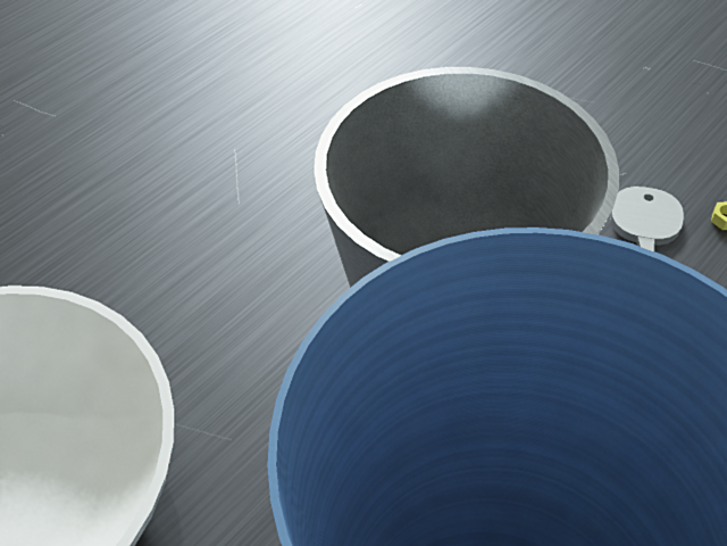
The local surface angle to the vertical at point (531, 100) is 10°.
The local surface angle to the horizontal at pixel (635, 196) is 0°.
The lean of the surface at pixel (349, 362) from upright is 4°.
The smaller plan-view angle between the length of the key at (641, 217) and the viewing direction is 16°.
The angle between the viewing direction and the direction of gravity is 39°.
